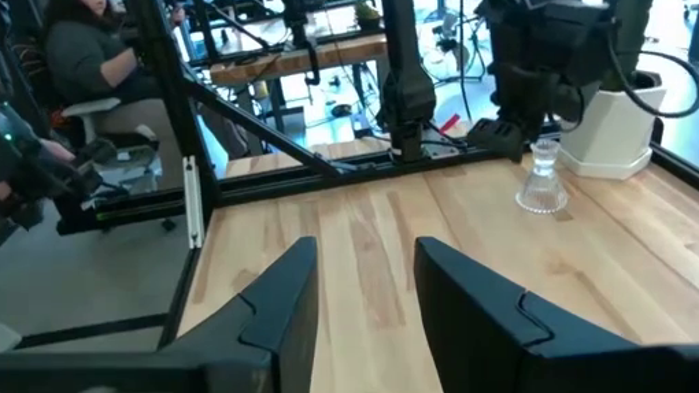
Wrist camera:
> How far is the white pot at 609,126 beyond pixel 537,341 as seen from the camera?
about 0.589 meters
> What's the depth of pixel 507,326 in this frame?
about 0.066 meters
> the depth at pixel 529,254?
about 0.580 meters
